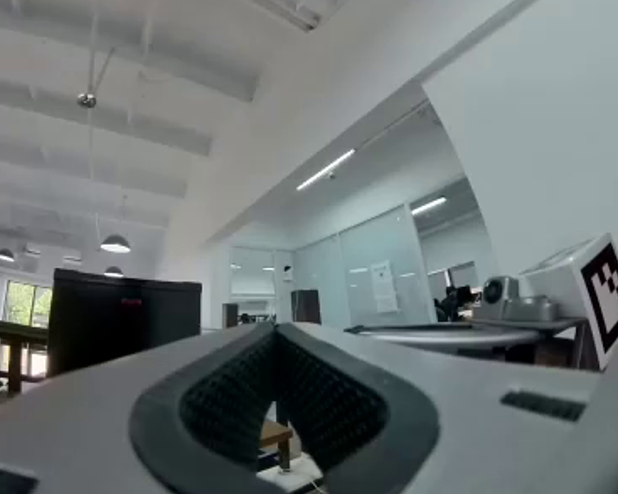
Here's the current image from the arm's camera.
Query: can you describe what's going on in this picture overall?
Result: it's a low, wide-angle view of a bright indoor space with white walls and a beamed ceiling, looking past the dark rimmed fingers of a gripper. there's a big black boxy object on the left, glass panels in the middle and a white box with a black and white marker on the right. a few lamps hang from the ceiling over on the left.
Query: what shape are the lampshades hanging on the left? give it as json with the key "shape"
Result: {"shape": "dome"}
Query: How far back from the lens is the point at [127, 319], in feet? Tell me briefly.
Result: Depth: 2 ft.
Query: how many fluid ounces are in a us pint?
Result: 16 fluid ounces
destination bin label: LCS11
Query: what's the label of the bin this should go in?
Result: LCS11
